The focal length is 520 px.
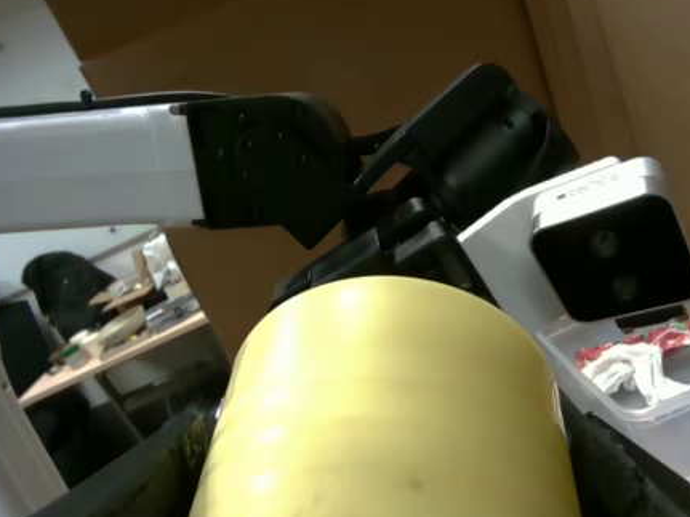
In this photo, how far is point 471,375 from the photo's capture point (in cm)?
7.7

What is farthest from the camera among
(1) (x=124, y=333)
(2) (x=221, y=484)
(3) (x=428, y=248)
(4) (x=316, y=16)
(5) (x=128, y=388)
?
(5) (x=128, y=388)

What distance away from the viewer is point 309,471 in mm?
68

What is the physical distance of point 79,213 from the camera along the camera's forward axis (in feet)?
0.836

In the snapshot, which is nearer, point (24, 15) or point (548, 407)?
point (548, 407)

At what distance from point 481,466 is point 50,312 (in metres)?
2.728

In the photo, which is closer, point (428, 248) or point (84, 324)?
point (428, 248)

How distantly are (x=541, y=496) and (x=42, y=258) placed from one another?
280.0cm

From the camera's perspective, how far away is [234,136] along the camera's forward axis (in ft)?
0.754

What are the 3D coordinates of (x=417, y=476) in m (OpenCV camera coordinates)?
(0.009, 0.027, 0.064)

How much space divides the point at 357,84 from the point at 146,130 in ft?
2.030

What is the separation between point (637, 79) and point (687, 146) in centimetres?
12.5

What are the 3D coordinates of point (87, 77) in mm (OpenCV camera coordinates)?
(-391, -277, 818)

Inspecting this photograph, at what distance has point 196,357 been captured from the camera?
8.517 ft

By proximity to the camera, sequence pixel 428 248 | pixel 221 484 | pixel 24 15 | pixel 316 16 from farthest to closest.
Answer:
pixel 24 15 > pixel 316 16 > pixel 428 248 > pixel 221 484

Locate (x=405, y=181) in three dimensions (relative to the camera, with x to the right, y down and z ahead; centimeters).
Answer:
(2.9, -3.6, 24.3)

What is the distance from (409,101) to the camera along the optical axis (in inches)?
31.90

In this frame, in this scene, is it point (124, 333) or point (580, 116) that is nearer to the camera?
point (580, 116)

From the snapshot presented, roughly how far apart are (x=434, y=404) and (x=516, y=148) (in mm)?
175

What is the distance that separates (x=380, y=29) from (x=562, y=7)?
11.13 inches

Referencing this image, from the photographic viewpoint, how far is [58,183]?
0.250 metres

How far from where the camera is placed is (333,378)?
0.077m

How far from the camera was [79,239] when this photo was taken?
8.323ft
